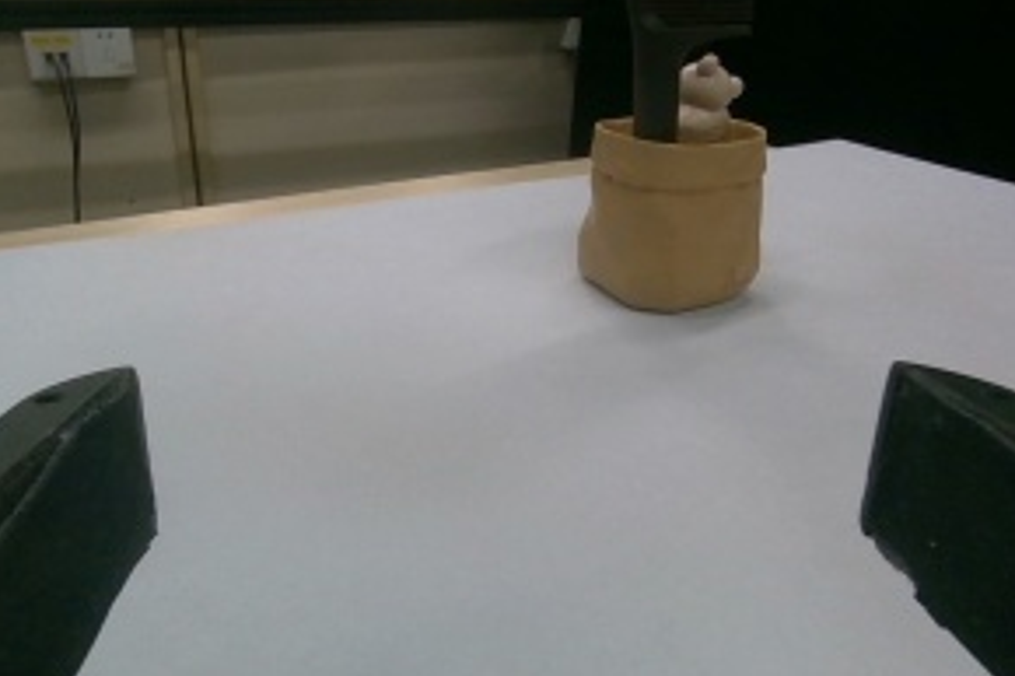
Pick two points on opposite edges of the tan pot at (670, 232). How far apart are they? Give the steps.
Physical size ≈ 7.4 cm
Edges: (589, 215), (757, 215)
Size in the image = 757 - 589 = 168 px
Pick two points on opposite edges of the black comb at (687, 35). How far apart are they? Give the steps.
Physical size ≈ 4.1 cm
Edges: (635, 35), (747, 35)
Size in the image = 747 - 635 = 112 px
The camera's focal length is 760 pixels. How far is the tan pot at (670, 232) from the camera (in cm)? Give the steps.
Distance = focal length · physical size / size in the image = 760 · 7.4 / 168 = 33.5 cm
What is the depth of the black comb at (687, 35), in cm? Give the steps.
Distance = focal length · physical size / size in the image = 760 · 4.1 / 112 = 27.8 cm
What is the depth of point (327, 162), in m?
1.617
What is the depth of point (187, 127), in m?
1.428
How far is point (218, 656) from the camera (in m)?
0.181
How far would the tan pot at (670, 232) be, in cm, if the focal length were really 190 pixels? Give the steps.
Distance = focal length · physical size / size in the image = 190 · 7.4 / 168 = 8.4 cm
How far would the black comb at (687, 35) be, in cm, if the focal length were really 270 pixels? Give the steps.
Distance = focal length · physical size / size in the image = 270 · 4.1 / 112 = 9.9 cm
